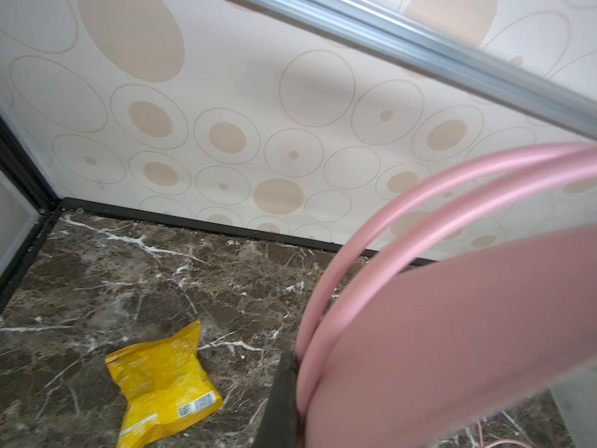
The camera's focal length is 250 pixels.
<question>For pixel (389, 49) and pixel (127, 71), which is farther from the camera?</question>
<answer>Pixel (127, 71)</answer>
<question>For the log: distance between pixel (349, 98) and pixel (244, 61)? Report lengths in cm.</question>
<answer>14.7 cm</answer>
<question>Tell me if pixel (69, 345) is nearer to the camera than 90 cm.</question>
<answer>Yep</answer>
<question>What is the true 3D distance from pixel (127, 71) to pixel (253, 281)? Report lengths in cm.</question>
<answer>37.3 cm</answer>
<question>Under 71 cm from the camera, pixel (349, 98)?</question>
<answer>Yep</answer>
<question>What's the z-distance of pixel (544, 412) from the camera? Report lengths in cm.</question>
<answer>56.0 cm</answer>
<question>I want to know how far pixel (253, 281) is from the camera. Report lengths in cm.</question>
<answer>51.6 cm</answer>
